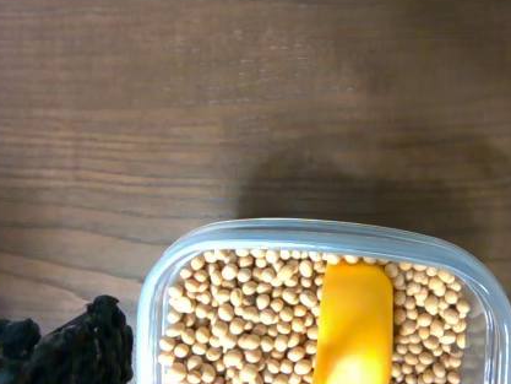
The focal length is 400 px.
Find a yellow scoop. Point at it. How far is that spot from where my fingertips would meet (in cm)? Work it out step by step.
Where the fingertips would meet: at (313, 327), depth ≈ 9.5 cm
Yellow scoop: at (351, 377), depth ≈ 16.1 cm
Ahead = object depth - fingertip depth = 16.1 - 9.5 = 6.6 cm
Right of the fingertips ≈ 1.5 cm
Down from the fingertips ≈ 4.5 cm
Straight-line distance = √(ahead² + right² + down²) = √(6.6² + 1.5² + 4.5²) = 8.1 cm
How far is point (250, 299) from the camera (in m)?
0.177
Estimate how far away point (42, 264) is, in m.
0.256
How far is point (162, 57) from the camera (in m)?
0.236
